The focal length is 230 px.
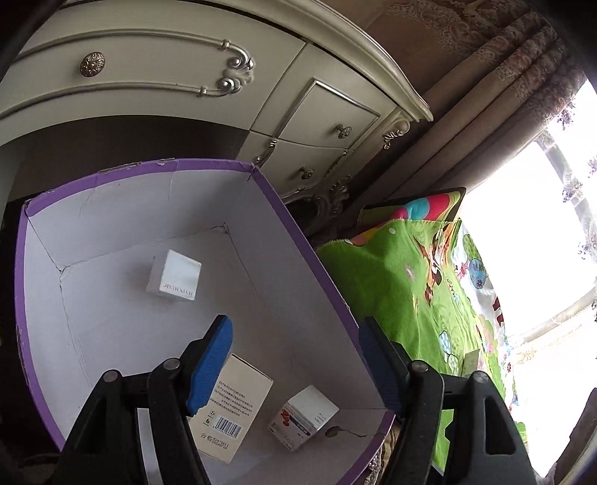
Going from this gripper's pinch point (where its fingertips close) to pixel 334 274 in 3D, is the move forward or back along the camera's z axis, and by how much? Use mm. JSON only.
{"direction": "forward", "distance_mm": 113}

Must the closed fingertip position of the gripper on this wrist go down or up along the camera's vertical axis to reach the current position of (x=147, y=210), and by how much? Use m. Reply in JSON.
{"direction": "up", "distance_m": 0.084}

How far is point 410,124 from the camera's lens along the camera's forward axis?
41.9cm

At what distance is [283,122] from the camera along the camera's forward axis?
0.929ft

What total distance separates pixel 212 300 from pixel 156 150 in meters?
0.212

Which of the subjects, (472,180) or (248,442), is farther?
(472,180)

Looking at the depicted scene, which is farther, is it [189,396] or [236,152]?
[236,152]

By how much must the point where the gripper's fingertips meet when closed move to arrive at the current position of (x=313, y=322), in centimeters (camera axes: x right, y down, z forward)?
(2.0, 3.2, 10.0)

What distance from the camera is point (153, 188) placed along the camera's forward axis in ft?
0.602

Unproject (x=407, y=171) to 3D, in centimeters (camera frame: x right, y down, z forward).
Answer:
(27.5, -21.2, 48.5)

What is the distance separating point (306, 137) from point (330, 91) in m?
0.089

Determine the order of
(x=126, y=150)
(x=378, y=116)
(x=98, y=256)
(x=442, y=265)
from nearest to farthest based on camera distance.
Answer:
(x=98, y=256) < (x=126, y=150) < (x=378, y=116) < (x=442, y=265)

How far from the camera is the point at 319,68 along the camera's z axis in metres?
0.215

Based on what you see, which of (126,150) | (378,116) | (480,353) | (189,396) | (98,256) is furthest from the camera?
(378,116)

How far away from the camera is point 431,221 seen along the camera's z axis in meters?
0.351

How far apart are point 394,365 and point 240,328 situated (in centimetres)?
21.2

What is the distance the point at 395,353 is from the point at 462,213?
760mm

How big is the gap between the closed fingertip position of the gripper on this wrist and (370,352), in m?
0.052

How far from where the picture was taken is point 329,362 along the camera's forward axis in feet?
0.743

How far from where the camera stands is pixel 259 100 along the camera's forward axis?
0.789 ft

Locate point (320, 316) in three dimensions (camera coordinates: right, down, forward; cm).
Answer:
(2.5, 5.8, 22.2)

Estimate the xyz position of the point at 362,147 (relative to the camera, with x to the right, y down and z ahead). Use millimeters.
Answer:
(152, -248, 461)

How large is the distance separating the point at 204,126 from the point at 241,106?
0.054 meters

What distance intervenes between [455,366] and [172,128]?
55.0cm

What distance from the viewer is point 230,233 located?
30.5cm

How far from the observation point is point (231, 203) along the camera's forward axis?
0.892ft

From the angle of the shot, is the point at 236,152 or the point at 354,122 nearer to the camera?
the point at 236,152
